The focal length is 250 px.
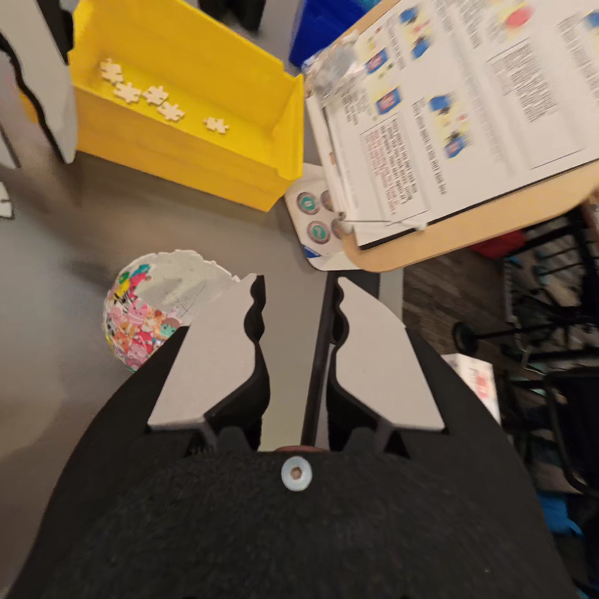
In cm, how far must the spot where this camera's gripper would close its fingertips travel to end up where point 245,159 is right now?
23.8

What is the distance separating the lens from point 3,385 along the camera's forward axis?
0.225 meters

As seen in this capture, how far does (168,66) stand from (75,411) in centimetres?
48.4

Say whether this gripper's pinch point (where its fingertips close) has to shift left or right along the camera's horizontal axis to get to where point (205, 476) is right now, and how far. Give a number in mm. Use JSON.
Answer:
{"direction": "left", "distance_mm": 18}

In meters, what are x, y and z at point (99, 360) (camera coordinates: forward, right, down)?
(0.262, -0.208, 0.064)

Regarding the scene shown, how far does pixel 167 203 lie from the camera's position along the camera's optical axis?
34.5 cm

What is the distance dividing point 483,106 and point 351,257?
196 millimetres

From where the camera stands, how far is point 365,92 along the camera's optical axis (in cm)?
31.7

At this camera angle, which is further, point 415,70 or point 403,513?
point 415,70

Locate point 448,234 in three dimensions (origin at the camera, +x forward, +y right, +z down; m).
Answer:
(0.263, 0.156, -0.068)

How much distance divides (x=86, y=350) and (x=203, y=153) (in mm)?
255

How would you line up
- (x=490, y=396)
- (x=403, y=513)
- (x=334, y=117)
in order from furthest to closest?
(x=334, y=117)
(x=490, y=396)
(x=403, y=513)

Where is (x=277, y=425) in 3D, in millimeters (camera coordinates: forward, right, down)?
(327, -29, 163)

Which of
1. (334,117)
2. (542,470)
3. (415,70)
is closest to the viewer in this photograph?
(415,70)

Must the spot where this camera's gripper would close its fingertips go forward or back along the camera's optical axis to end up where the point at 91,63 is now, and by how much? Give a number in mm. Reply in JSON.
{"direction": "forward", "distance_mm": 195}

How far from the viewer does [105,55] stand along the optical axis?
14.29 inches

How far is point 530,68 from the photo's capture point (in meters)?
0.237

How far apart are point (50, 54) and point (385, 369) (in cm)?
25.3

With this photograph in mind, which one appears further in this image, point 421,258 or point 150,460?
point 421,258

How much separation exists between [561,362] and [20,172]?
9.872 feet

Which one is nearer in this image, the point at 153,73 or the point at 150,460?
the point at 150,460

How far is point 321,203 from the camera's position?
46.8cm

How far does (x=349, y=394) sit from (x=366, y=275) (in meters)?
0.440

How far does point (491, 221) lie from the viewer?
9.65 inches

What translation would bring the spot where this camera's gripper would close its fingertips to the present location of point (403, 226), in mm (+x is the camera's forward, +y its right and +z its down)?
(140, 118, -72)

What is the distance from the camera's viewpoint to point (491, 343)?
1882mm

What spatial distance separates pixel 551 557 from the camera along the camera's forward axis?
43 mm
